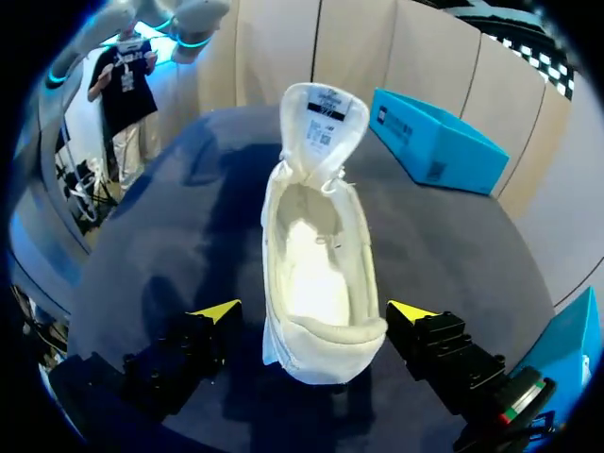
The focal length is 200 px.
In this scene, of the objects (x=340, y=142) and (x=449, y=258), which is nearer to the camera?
(x=340, y=142)

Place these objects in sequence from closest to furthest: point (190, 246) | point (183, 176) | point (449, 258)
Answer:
point (190, 246)
point (449, 258)
point (183, 176)

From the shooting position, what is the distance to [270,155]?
1.278ft

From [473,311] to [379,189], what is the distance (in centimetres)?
25.9

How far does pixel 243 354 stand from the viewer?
15.3cm

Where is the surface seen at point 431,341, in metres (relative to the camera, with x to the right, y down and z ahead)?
(0.046, 0.043, 0.060)

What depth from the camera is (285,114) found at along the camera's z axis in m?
0.145

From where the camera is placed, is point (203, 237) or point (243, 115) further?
point (243, 115)

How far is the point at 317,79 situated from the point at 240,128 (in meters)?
1.125

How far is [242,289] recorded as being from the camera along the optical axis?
0.198 meters

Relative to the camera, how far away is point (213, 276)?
203mm

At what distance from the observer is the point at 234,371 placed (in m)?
0.140

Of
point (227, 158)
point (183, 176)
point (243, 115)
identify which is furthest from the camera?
point (243, 115)

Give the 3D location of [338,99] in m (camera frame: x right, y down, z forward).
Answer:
(0.019, -0.111, 0.139)

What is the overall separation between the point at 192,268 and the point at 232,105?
1925 millimetres

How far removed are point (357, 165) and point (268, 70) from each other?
1.486 metres

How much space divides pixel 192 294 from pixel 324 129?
22.0cm

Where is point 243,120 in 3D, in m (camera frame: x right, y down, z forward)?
(-0.241, -0.373, 0.555)

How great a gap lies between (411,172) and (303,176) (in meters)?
0.301

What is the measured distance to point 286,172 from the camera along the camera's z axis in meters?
0.164

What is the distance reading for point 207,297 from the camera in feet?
0.607

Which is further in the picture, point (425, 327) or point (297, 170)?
point (297, 170)

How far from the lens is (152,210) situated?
0.258m
